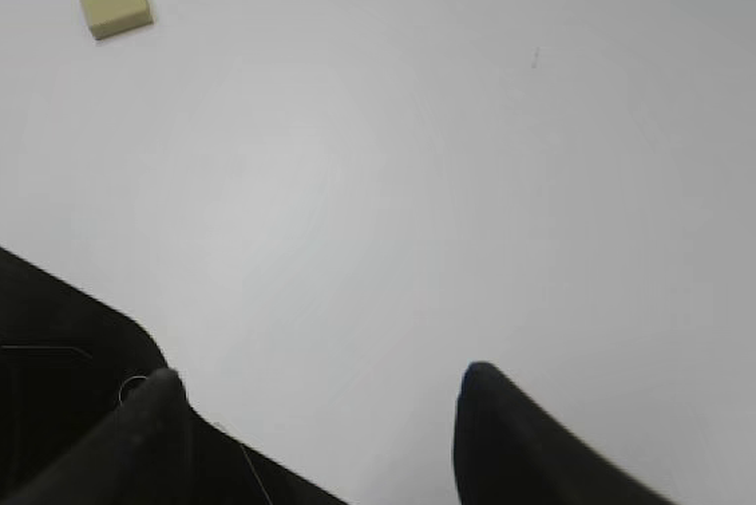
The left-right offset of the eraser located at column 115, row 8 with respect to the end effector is 100 mm left.
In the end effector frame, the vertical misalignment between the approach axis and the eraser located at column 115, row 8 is 59 mm up.
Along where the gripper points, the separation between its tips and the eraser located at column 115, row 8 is 263 mm.
